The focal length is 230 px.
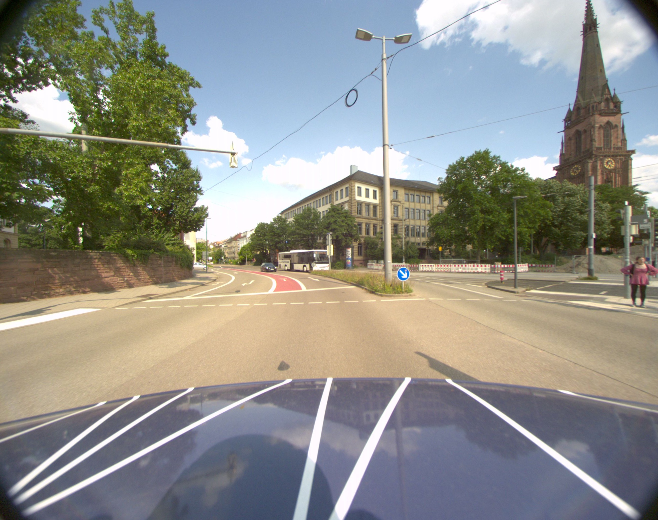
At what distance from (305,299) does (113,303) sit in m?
8.91

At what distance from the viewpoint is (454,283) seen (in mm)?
16995

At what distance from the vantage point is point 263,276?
2693 centimetres

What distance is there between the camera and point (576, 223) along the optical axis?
122ft

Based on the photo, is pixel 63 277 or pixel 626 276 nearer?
pixel 626 276

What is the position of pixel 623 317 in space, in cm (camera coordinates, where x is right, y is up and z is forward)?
(885, -164, 697)

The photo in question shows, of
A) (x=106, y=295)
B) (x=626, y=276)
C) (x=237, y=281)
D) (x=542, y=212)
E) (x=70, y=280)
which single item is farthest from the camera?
(x=542, y=212)

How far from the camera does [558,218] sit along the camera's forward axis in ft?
126

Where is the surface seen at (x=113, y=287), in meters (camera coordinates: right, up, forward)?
(-13.17, -1.50, 14.01)

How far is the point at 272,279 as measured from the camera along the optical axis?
2378 centimetres

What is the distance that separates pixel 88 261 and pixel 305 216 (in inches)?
1740

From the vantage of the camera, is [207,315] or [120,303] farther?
[120,303]

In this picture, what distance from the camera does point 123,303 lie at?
1067 centimetres

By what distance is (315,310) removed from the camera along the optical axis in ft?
26.6

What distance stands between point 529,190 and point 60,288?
174 feet

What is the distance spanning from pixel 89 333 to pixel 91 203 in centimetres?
970

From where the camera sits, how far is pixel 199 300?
1193 centimetres

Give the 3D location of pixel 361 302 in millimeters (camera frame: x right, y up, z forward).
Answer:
(1315, -1684, 9841)

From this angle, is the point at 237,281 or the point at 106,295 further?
the point at 237,281

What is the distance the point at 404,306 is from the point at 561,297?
7.70m

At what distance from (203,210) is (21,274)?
22008 mm

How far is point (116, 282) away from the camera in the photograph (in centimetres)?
1416

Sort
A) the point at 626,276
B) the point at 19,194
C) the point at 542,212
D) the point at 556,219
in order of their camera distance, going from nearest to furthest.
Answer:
the point at 626,276 → the point at 19,194 → the point at 542,212 → the point at 556,219
